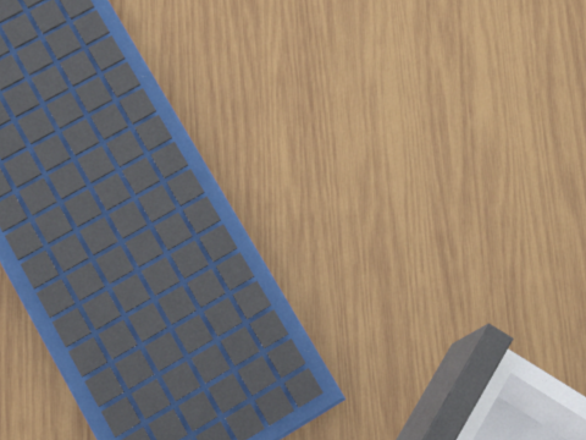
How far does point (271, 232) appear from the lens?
690mm

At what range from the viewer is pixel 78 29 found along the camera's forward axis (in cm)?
69.2

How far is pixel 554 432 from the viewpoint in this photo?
56.3cm

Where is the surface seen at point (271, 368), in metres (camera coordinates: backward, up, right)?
(-0.660, -0.083, -0.012)

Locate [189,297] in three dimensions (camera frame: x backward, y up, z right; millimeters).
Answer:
(-666, -44, -59)

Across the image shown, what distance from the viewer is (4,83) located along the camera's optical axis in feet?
2.240

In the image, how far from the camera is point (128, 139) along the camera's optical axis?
0.680 meters

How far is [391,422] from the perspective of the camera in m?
0.671

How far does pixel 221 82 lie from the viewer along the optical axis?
2.321 ft

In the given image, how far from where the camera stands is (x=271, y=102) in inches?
27.82

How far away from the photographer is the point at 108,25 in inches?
27.43
